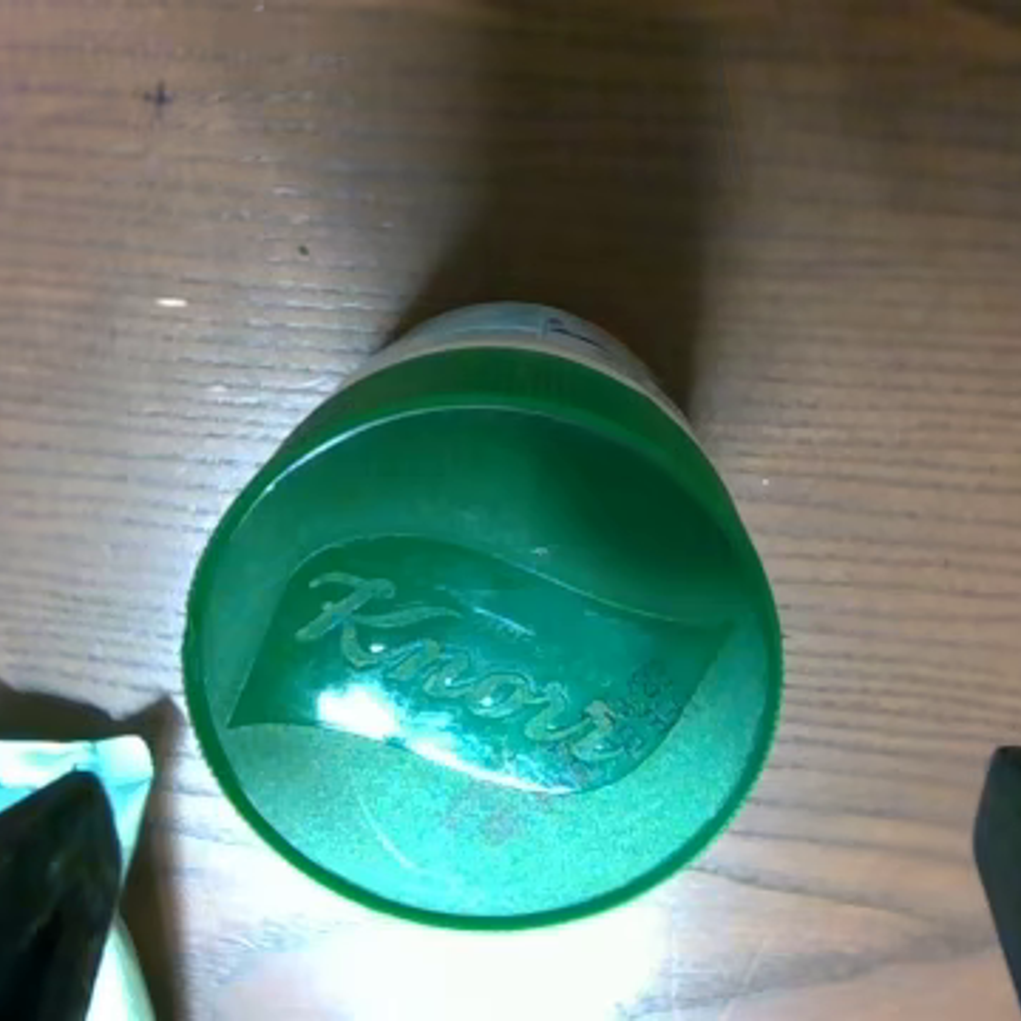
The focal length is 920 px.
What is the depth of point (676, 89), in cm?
15.9
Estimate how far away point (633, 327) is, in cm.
17.1
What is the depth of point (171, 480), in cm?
18.2
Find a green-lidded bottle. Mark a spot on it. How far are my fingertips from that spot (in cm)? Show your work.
Where the fingertips would meet: pixel (525, 844), depth ~ 9.5 cm
Green-lidded bottle: pixel (483, 642), depth ~ 9.6 cm
Ahead = object depth - fingertip depth = 9.6 - 9.5 = 0.1 cm
Right of the fingertips ~ -0.4 cm
Down from the fingertips ~ -2.1 cm
Total distance = sqrt(ahead**2 + right**2 + down**2) = sqrt(0.1**2 + (-0.4)**2 + (-2.1)**2) = 2.1 cm
